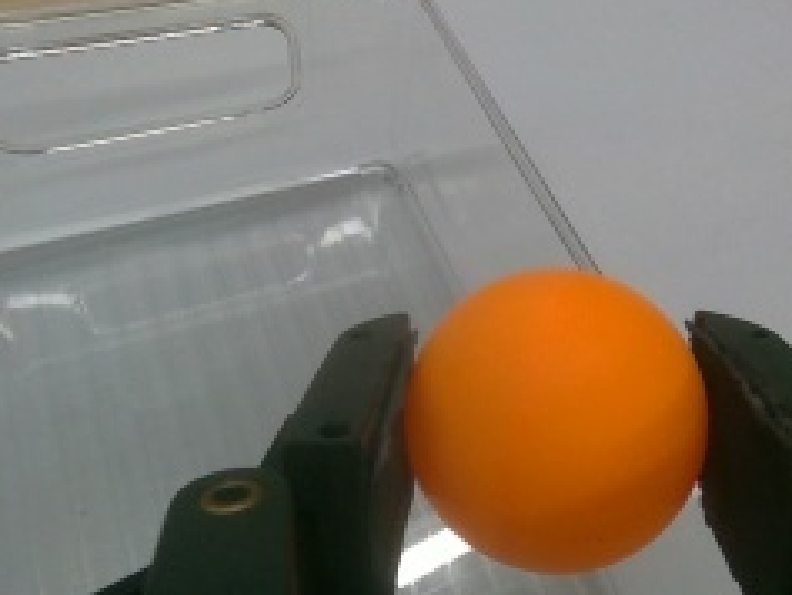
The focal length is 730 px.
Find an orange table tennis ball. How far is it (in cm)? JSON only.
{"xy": [556, 402], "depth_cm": 7.1}
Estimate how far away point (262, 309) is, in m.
0.23
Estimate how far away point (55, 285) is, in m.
0.22
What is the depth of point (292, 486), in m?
0.07
